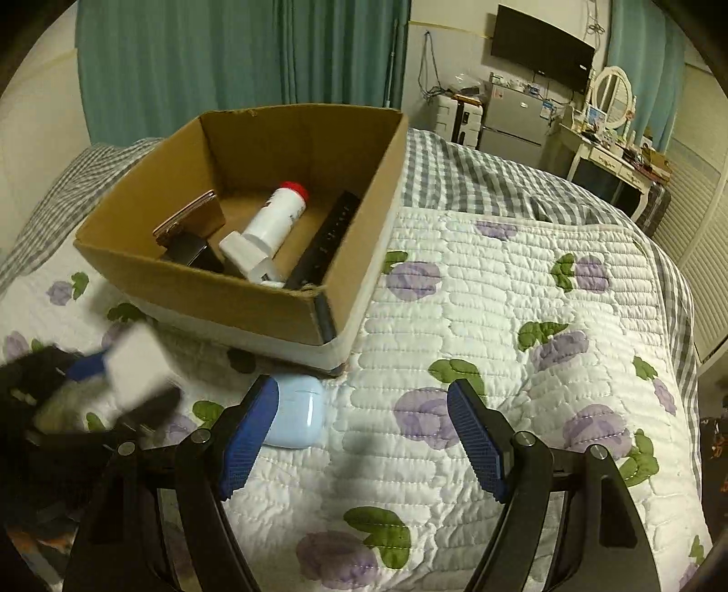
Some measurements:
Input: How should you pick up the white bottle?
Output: Grip it gently around its body and lift it straight up so it clears the things beside it.
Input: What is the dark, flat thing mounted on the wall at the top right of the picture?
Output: A television screen
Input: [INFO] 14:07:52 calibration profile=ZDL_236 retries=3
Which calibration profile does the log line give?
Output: The log line gives the calibration profile as ZDL_236.
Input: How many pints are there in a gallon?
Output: Eight pints
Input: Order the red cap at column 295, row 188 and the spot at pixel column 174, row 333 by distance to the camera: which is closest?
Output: Going with the spot at pixel column 174, row 333.
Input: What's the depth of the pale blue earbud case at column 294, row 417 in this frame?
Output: Around 15.2 cm.
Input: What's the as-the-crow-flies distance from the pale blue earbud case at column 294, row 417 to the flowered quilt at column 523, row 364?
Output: Approximately 16.6 cm.
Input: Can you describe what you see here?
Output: My two gripper fingers are over a floral quilt on a bed, with an open container of small items on it and furniture and curtains in the background.
